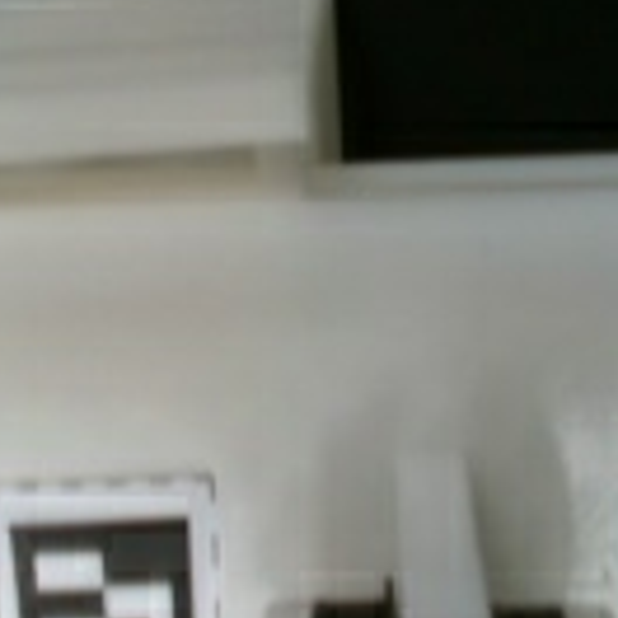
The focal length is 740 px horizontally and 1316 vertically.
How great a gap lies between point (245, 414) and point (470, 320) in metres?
0.033

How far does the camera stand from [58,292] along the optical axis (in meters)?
0.106

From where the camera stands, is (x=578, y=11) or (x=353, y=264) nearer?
(x=353, y=264)

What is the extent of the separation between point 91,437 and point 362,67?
56mm

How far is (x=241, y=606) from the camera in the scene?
0.114 m

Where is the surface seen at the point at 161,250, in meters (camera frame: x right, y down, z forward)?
(-0.020, -0.005, 0.104)

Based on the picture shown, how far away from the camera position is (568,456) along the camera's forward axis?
10.6 cm

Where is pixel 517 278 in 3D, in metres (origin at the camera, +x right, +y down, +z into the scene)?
(0.029, -0.002, 0.101)

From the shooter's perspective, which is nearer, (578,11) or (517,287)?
(517,287)

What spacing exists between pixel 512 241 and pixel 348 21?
0.041 meters

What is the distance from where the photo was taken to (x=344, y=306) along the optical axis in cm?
10.4

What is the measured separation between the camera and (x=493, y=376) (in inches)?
4.11

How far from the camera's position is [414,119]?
12.9 cm

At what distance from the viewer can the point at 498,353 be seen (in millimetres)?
104

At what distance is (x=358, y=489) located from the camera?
109mm

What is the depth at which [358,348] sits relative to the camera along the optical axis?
0.105 meters

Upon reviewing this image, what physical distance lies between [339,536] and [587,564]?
0.123 ft

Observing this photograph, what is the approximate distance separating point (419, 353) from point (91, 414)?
0.154 ft

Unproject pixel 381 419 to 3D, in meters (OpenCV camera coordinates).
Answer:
(0.010, 0.009, 0.107)

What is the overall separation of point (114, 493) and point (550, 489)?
64mm

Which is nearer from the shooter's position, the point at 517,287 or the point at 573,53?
the point at 517,287
